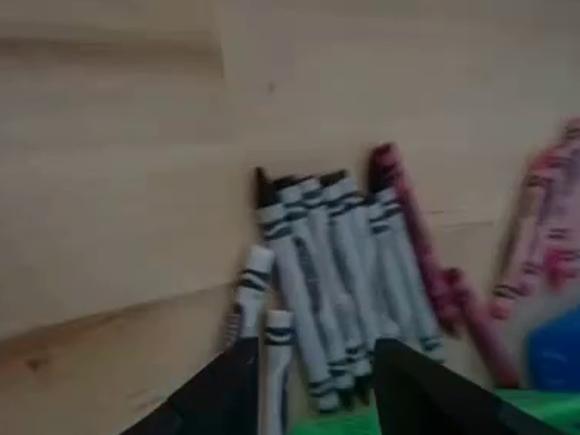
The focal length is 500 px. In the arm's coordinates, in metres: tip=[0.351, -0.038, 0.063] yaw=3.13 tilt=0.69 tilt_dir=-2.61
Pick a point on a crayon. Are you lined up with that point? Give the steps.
Crayon: at (276, 229)
Where the gripper would land, going straight down: (191, 332)
Error right in the picture ≈ 0.029 m
Error up in the picture ≈ 0.033 m
Picture right, in the arm's axes = (cos(yaw), sin(yaw)) = (cos(3.13), sin(3.13)) = (-1.000, 0.012)
Picture up, in the arm's axes = (-sin(yaw), cos(yaw)) = (-0.012, -1.000)
Move = error right × picture right + error up × picture up = 0.029 × (-1.000, 0.012) + 0.033 × (-0.012, -1.000) = (-0.029, -0.033) m
New position = tip + move = (0.351, -0.038) + (-0.029, -0.033) = (0.322, -0.071) m
Distance to move = √((-0.029)² + (-0.033)²) = 0.044 m
Lined up (within 0.02 m)? 0.044 ≥ 0.02, so no
